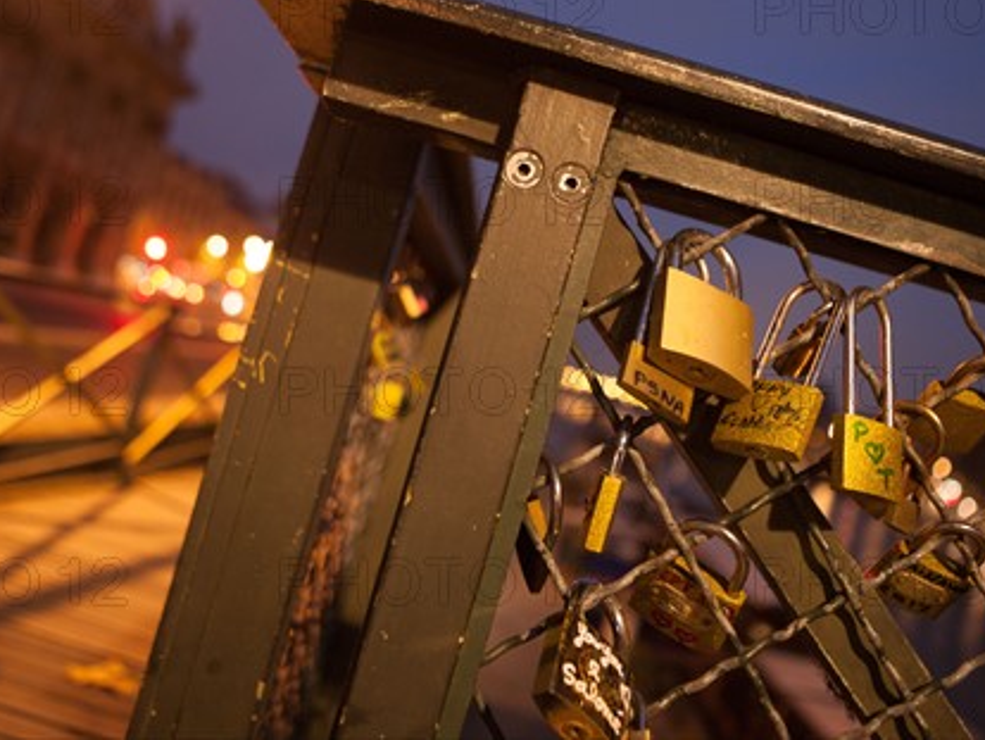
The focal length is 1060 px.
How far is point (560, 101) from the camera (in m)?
0.467
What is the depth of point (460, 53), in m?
0.482
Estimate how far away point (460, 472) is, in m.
0.460
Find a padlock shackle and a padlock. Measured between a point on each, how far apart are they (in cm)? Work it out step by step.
Padlock shackle: pixel (855, 350), depth ≈ 47.4 cm
Padlock: pixel (867, 434), depth ≈ 45.6 cm
Gap across the image ≈ 3.4 cm
Depth gap = 47.4 - 45.6 = 1.8 cm
Straight-line distance = √(gap across the image² + depth gap²) = √(3.4² + 1.8²) = 3.8 cm
